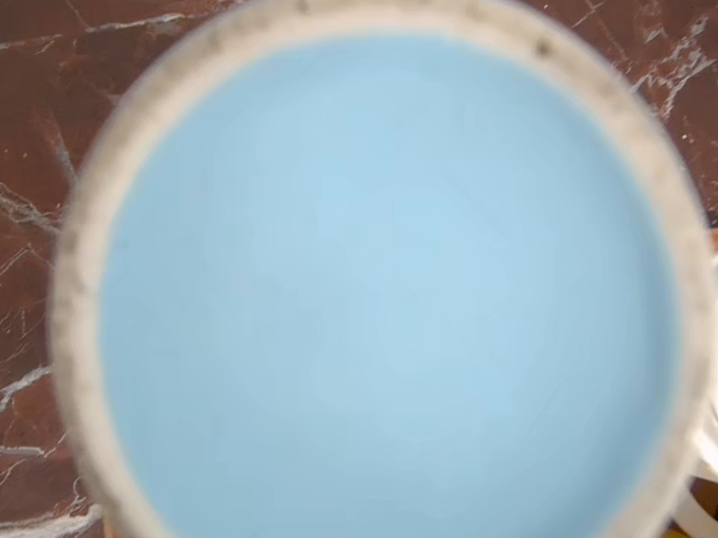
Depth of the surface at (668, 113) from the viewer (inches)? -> 11.6 inches, roughly.
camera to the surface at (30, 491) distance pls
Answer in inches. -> Estimated at 7.7 inches.
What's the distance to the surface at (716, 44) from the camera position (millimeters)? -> That's 309 millimeters.
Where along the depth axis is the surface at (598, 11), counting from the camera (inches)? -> The depth is 11.3 inches.
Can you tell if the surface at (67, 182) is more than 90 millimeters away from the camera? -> yes
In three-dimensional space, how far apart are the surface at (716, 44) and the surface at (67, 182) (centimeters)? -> Around 37.1 centimeters, point to point.
